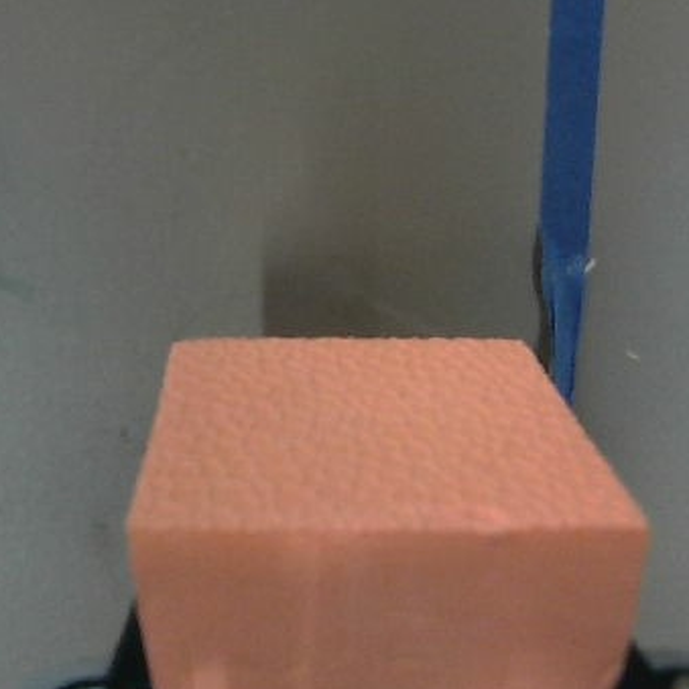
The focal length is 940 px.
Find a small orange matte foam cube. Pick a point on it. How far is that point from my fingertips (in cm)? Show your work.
Where the fingertips would meet: at (357, 601), depth ≈ 16.0 cm
Small orange matte foam cube: at (389, 547), depth ≈ 11.2 cm
Ahead = object depth - fingertip depth = 11.2 - 16.0 = -4.8 cm
Right of the fingertips ≈ 0.0 cm
Down from the fingertips ≈ -2.4 cm
Distance = √(ahead² + right² + down²) = √((-4.8)² + 0.0² + (-2.4)²) = 5.4 cm
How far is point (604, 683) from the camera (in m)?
0.114
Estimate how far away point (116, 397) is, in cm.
18.7
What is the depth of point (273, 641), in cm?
11.4
